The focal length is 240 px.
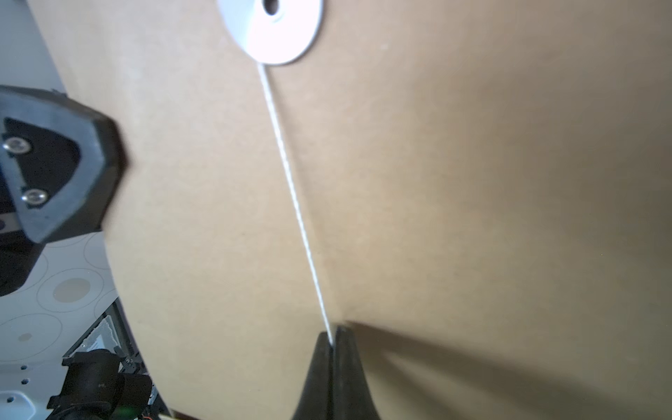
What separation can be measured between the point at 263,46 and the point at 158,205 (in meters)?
0.075

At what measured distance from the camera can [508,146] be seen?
55mm

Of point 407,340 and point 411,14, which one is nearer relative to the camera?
point 411,14

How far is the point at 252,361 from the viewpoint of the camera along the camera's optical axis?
0.117 m

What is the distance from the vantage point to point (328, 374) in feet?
0.232

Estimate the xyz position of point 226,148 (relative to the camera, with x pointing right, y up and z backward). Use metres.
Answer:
(-0.036, 0.019, -0.078)

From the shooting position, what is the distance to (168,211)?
0.315 ft

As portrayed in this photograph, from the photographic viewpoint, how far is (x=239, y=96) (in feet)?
0.231

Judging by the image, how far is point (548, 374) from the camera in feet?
0.239

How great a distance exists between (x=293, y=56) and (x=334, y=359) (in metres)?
0.085

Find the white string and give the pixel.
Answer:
(290, 182)

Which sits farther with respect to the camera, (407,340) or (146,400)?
(146,400)

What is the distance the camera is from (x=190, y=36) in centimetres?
6.8

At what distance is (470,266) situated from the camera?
0.223 ft

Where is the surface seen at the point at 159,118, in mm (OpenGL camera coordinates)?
(-61, 29, -81)

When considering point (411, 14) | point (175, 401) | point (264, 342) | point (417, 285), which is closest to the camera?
point (411, 14)

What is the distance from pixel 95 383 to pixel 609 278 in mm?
546

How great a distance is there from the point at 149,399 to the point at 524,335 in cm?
57.3
